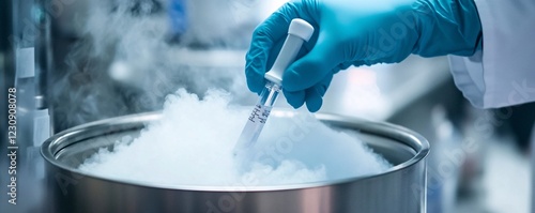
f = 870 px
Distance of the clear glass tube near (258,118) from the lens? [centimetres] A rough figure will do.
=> Maybe 68 centimetres.
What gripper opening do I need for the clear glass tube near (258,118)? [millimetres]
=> About 13 millimetres, judging by the image.
